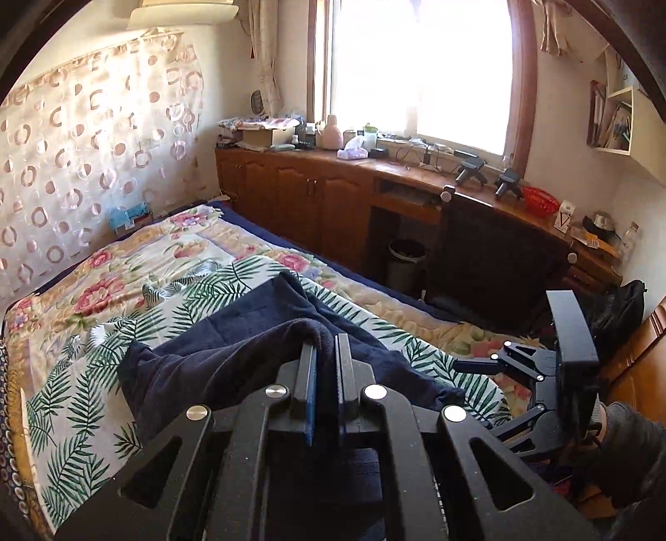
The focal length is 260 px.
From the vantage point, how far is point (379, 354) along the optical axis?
24.6cm

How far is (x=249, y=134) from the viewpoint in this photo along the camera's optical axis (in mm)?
1498

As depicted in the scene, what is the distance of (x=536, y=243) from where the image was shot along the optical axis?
53.6 centimetres

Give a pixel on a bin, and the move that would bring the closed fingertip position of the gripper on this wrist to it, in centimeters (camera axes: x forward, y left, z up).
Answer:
(406, 260), offset (131.5, -45.9, 15.0)

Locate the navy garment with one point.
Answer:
[233,354]

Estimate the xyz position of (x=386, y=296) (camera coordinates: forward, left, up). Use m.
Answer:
(0.780, -0.181, -0.049)

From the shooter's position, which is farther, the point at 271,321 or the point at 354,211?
the point at 354,211

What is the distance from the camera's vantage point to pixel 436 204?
1.054m

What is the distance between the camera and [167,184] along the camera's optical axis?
156.4 cm

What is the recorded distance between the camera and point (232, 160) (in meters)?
1.707

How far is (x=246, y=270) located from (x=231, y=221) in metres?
0.858

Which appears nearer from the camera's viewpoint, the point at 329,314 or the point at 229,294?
the point at 329,314

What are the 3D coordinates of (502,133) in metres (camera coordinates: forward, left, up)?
(1.003, -0.967, 0.815)

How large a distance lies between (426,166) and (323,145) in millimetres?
670

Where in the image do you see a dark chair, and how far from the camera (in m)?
(500,254), 0.633 m

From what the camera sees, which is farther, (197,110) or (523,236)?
(197,110)

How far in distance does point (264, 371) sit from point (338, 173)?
50.78 inches

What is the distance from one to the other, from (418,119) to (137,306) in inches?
66.41

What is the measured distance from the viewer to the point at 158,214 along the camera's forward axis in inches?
62.54

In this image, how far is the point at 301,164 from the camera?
4.478 ft
